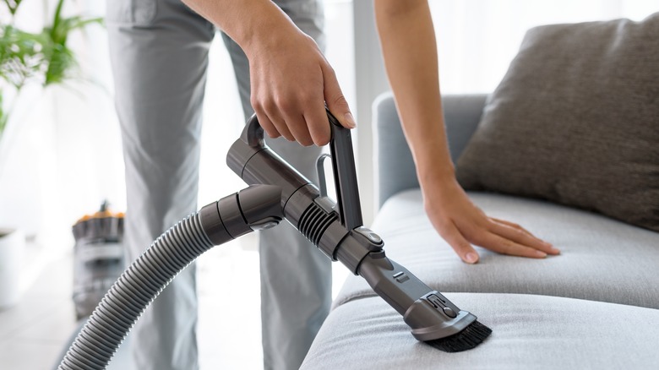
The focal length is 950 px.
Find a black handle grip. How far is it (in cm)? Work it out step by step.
Pixel: (337, 166)
Opposite edges: (254, 114), (361, 204)
Size in the image = sqrt((361 - 254)^2 + (204 - 114)^2) = 140 px
Physical size: about 14.6 cm
Depth = focal length * physical size / size in the image = 950 * 14.6 / 140 = 99.1 cm
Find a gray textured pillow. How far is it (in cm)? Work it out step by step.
Pixel: (576, 121)
Opposite edges: (515, 193), (657, 13)
Size in the image = sqrt((657 - 515)^2 + (193 - 13)^2) = 229 px
Physical size: about 39.7 cm
Depth = focal length * physical size / size in the image = 950 * 39.7 / 229 = 164.7 cm
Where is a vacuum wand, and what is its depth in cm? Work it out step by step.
Pixel: (353, 235)
Opposite edges: (244, 131), (467, 349)
Size in the image = sqrt((467 - 244)^2 + (349 - 131)^2) = 312 px
Physical size: about 33.4 cm
Depth = focal length * physical size / size in the image = 950 * 33.4 / 312 = 101.7 cm
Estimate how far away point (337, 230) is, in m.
1.017
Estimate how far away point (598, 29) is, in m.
1.712
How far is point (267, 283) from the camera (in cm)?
158.0
